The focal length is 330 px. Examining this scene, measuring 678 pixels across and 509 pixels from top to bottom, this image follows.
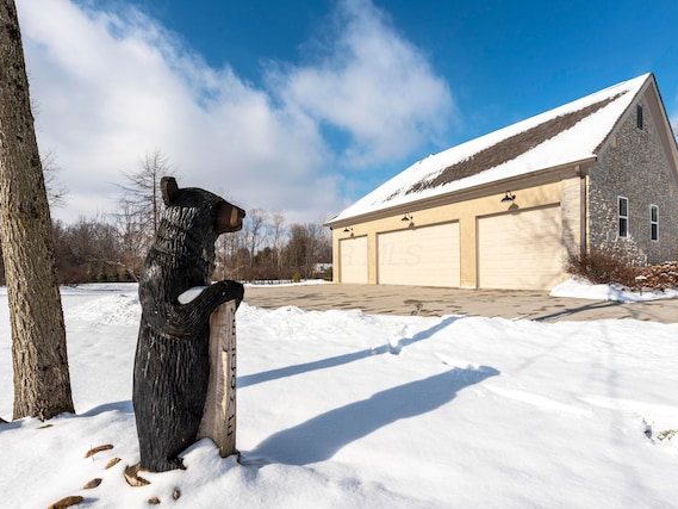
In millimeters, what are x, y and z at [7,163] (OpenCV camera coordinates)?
(-2187, -600, 2226)

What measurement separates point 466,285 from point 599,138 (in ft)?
20.4

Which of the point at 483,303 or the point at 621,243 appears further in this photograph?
the point at 621,243

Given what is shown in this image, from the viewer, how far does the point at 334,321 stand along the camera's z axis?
5437 millimetres

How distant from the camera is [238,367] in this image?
137 inches

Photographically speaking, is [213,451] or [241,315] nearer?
[213,451]

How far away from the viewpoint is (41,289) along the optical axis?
2292 mm

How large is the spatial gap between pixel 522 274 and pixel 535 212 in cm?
211

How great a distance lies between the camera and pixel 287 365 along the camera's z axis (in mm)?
3552

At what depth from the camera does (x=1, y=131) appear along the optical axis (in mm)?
2231

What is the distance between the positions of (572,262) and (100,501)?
462 inches

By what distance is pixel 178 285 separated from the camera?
5.19 ft

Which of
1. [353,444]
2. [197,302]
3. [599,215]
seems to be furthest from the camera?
[599,215]

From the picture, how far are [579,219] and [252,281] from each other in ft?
67.0

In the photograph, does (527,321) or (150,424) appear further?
(527,321)

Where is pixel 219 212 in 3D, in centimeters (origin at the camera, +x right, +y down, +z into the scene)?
(-63, -22, 176)

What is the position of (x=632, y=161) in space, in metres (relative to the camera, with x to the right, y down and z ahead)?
(10.65, -3.38, 11.79)

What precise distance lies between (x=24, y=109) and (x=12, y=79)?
187mm

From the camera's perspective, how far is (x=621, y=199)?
11.3 metres

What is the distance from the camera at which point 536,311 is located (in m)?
6.37

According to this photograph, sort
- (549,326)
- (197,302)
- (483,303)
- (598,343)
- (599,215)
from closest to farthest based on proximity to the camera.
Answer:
(197,302) < (598,343) < (549,326) < (483,303) < (599,215)

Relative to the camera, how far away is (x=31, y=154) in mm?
2334

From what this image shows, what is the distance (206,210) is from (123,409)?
1.93 metres
